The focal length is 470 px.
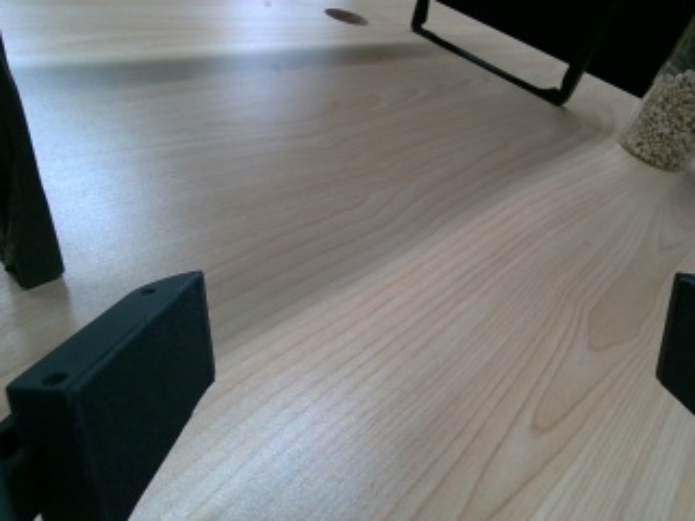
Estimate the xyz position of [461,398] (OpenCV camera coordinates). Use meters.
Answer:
(0.046, 0.055, 0.186)

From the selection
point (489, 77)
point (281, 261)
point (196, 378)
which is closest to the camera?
point (196, 378)

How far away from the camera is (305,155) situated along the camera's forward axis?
0.307m

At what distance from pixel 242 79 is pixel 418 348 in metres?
0.276

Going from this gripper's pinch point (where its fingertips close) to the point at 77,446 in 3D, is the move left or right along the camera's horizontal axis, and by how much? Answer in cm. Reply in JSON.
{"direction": "left", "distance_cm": 5.3}

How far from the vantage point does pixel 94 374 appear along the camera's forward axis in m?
0.063

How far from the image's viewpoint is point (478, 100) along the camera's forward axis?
1.530 feet

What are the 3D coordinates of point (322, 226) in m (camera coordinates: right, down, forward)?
(-0.013, -0.018, 0.254)

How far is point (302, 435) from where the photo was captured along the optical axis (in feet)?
0.537

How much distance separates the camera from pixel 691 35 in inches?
14.69

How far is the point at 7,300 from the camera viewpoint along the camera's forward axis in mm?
185

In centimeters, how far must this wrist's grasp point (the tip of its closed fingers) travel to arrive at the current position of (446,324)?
11.0

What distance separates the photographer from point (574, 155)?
1.351 feet

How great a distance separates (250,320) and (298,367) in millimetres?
30

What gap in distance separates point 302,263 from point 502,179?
188 millimetres

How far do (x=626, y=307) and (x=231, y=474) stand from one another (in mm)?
223

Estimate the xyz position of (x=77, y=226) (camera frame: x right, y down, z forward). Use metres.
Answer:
(-0.119, -0.015, 0.220)

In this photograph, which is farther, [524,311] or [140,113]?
[140,113]

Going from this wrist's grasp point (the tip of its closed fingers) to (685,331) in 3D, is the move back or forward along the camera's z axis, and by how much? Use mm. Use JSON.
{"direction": "back", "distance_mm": 27}

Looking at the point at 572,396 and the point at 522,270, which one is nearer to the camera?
the point at 572,396

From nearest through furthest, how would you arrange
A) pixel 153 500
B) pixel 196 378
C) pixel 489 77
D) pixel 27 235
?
pixel 196 378 → pixel 153 500 → pixel 27 235 → pixel 489 77

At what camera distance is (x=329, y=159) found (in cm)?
31.1

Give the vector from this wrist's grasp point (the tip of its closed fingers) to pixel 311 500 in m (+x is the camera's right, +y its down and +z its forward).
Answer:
(-0.031, 0.067, 0.036)

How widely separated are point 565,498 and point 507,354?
0.210 feet

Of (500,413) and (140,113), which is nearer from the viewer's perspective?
(500,413)

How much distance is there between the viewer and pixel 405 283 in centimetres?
23.3

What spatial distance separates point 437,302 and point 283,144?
0.508ft
